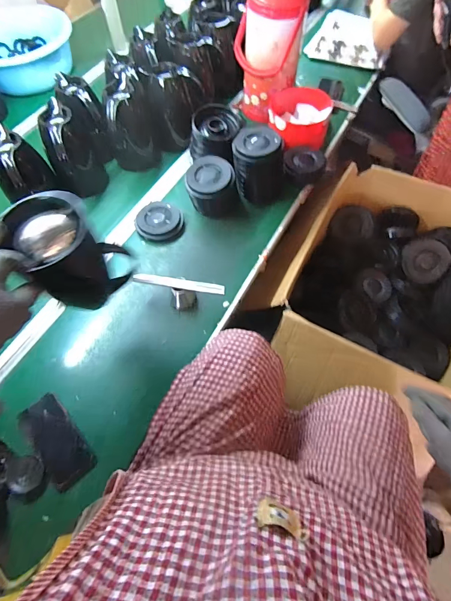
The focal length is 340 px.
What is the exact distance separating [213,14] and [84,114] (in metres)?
0.555

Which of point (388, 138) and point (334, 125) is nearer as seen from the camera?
point (334, 125)

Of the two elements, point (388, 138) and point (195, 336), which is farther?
point (388, 138)

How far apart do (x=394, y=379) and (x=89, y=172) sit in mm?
880

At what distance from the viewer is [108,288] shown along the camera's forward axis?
59.7 cm

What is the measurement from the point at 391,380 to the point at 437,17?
73.3 cm

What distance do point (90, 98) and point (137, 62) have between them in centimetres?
16.7

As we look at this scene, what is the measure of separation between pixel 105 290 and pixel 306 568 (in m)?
0.493

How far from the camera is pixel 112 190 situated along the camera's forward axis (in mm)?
934

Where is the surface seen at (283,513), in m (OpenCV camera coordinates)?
(0.049, 0.179, 0.282)

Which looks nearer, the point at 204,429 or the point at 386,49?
the point at 204,429

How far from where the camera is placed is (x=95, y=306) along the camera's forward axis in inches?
23.59

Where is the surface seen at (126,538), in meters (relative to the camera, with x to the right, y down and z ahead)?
(-0.076, 0.182, 0.256)

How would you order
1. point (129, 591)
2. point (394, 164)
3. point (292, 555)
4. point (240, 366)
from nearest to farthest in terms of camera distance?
point (129, 591)
point (292, 555)
point (240, 366)
point (394, 164)

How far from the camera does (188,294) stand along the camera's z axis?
769 mm

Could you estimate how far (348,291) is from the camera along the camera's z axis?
0.930 meters

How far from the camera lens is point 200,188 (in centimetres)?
82.7

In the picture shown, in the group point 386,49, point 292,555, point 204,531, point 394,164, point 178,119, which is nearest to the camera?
point 292,555

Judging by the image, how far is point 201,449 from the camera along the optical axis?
0.496 m

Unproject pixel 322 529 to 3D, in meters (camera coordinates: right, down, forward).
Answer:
(0.084, 0.198, 0.290)

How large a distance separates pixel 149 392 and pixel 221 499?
0.381 metres

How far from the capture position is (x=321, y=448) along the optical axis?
0.561 metres

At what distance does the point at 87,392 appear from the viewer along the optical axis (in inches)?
26.23
